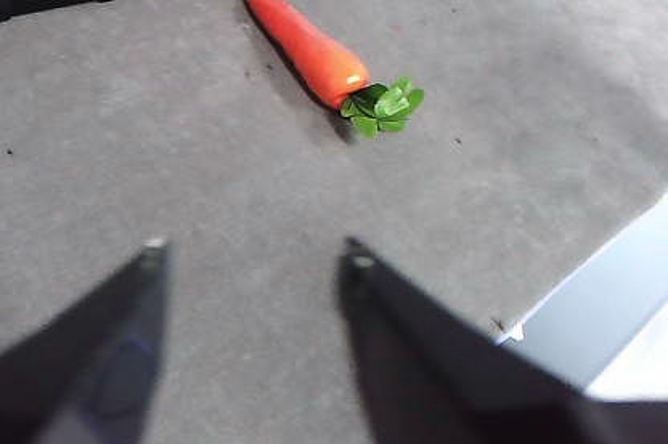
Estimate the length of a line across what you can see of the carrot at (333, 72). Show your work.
Real size: about 13.8 cm
Edge pixels: (263, 28), (405, 119)
Size in pixels = sqrt((405 - 263)^2 + (119 - 28)^2) = 169 px
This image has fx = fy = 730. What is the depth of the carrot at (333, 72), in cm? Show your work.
Depth = focal length * real size / size in pixels = 730 * 13.8 / 169 = 59.6 cm
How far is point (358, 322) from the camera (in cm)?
11.4
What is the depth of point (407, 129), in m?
0.585
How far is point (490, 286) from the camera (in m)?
0.506
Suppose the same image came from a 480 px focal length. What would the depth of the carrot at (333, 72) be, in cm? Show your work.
Depth = focal length * real size / size in pixels = 480 * 13.8 / 169 = 39.2 cm
